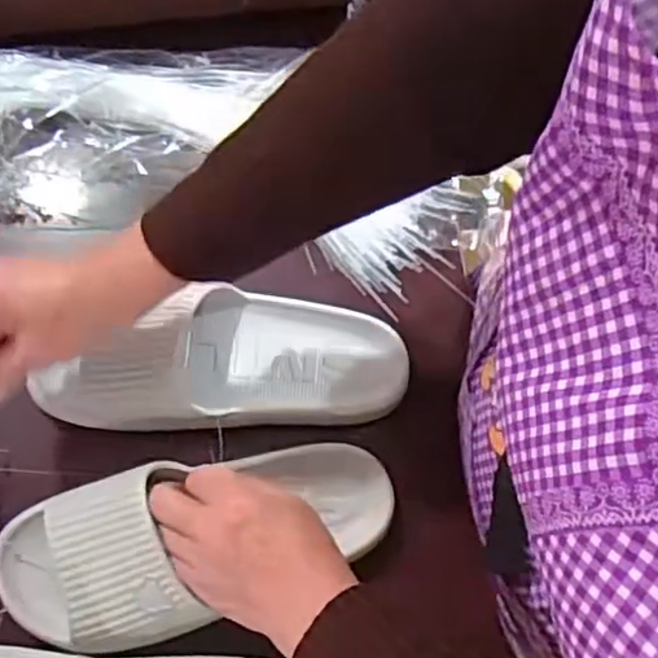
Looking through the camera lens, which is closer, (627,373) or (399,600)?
(627,373)

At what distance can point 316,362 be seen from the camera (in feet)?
1.714

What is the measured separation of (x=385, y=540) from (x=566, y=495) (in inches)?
9.92

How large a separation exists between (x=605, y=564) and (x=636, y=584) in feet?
0.036

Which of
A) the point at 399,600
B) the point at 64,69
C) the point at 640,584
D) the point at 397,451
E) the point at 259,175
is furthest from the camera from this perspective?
the point at 64,69

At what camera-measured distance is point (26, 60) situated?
1.872 ft

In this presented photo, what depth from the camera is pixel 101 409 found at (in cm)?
48.8

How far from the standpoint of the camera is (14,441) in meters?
0.497

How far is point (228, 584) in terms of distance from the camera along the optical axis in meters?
0.410

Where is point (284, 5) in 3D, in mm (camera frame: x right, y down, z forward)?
(-37, -255, 620)

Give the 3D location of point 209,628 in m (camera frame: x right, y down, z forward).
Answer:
(-0.077, 0.194, 0.468)

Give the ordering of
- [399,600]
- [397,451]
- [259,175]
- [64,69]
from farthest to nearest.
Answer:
[64,69], [397,451], [399,600], [259,175]

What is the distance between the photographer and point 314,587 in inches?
15.54

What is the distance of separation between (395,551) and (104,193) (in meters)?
0.339

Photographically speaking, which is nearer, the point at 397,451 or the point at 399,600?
the point at 399,600

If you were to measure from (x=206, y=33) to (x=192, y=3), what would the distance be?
3.4 cm

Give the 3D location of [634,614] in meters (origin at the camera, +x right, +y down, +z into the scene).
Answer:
(0.088, 0.083, 0.219)

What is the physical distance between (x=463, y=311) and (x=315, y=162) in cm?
21.5

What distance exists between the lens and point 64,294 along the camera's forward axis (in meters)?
0.392

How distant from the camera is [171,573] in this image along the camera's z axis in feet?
1.412

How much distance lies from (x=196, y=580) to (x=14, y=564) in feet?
0.432

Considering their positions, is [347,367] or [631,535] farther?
[347,367]

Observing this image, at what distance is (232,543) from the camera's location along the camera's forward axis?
409mm
